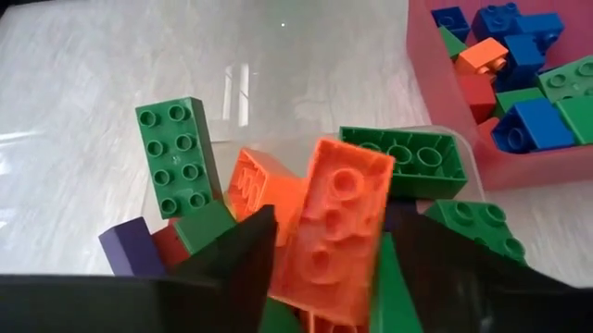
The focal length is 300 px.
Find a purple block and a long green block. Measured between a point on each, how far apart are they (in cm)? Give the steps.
Purple block: pixel (126, 240), depth ≈ 12.8 cm
Long green block: pixel (171, 119), depth ≈ 14.6 cm
Offset across the image ≈ 5.6 cm
Depth offset = 14.6 - 12.8 = 1.8 cm
Total distance = sqrt(offset across the image^2 + depth offset^2) = sqrt(5.6^2 + 1.8^2) = 5.9 cm
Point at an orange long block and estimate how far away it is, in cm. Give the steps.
Location: (324, 267)
Opposite edges: (316, 314), (346, 143)
Size in the image = sqrt((346 - 316)^2 + (314 - 143)^2) = 174 px
Physical size ≈ 6.2 cm
Depth = focal length * physical size / size in the image = 300 * 6.2 / 174 = 10.7 cm
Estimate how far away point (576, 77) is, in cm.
20.0
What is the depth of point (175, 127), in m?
0.15
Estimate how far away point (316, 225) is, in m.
0.11
